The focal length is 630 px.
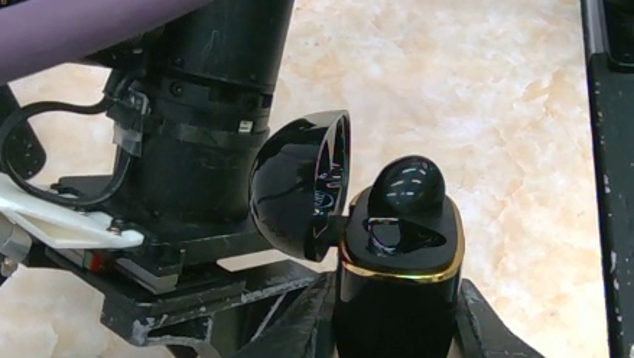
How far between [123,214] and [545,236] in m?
0.269

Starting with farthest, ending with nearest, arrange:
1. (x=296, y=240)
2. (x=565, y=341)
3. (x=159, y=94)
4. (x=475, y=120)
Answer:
(x=475, y=120), (x=565, y=341), (x=159, y=94), (x=296, y=240)

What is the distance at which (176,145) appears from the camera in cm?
22.5

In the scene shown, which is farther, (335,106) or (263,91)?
(335,106)

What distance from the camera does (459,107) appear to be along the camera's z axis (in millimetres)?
469

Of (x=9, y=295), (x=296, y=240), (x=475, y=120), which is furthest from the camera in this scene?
(x=475, y=120)

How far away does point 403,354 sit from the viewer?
0.107 m

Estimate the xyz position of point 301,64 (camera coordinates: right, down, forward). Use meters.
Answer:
(-0.011, -0.090, 0.506)

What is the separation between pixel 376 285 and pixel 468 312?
2.3cm

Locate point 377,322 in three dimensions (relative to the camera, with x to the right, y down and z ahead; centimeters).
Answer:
(1.0, 2.4, 10.4)

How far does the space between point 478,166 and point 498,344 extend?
34.6cm

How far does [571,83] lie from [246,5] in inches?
13.66

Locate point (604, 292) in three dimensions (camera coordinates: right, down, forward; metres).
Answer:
(0.175, 0.069, 0.360)

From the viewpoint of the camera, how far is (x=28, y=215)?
8.12 inches

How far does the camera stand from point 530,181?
41.8cm

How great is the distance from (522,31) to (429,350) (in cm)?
47.5

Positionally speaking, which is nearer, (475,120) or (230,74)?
(230,74)

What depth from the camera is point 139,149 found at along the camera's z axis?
22.7cm

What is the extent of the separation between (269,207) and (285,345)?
0.024 m

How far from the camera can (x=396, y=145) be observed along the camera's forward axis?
445mm

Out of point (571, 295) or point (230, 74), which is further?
point (571, 295)

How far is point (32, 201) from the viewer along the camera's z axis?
8.40 inches

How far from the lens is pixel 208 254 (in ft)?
0.778
